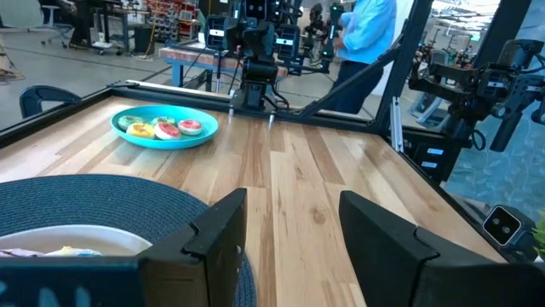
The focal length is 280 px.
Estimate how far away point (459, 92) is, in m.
0.811
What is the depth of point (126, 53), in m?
4.818
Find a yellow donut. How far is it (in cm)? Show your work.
Position in the image: (139, 129)
Opposite edges: (128, 128), (153, 132)
Size in pixels = √((153 - 128)² + (132 - 128)²) = 25 px
True size ≈ 4.6 cm
Distance = focal length · true size / size in pixels = 280 · 4.6 / 25 = 51.5 cm
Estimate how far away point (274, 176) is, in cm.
48.3
